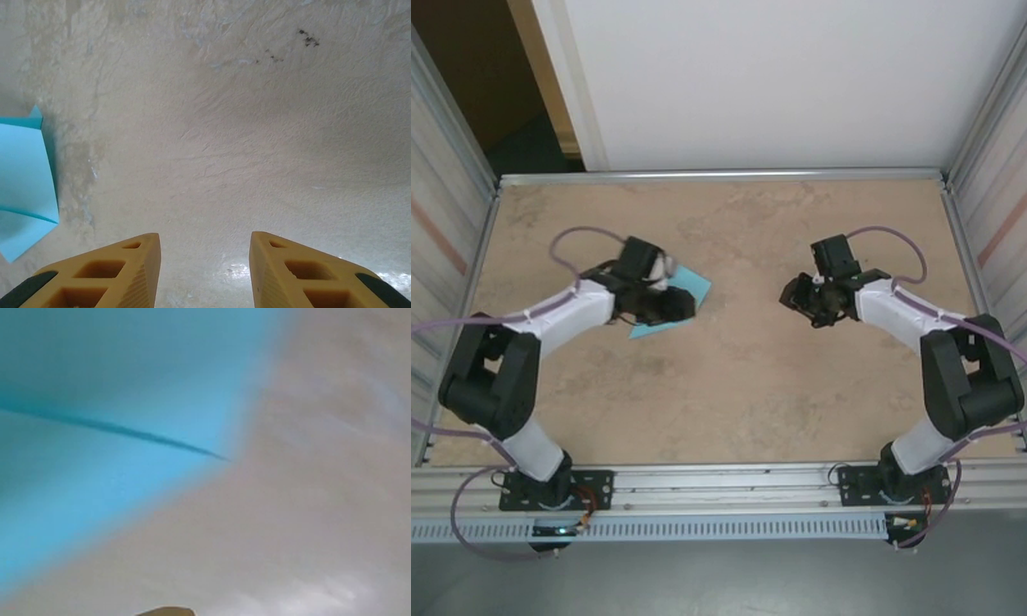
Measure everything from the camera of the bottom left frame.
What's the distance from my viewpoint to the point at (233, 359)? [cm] 15.0cm
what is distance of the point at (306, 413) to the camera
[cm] 15.9cm
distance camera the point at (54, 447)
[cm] 14.0cm
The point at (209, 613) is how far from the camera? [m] 0.160m
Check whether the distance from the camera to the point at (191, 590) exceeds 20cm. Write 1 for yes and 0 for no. 0
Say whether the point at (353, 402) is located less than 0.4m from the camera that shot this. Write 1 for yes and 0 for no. 1
